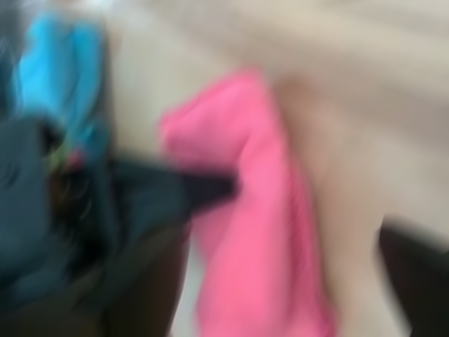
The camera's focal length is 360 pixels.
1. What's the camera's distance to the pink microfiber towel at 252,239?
Depth: 19.3 centimeters.
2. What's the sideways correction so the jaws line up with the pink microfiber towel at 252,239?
1.2 centimeters to the left, approximately.
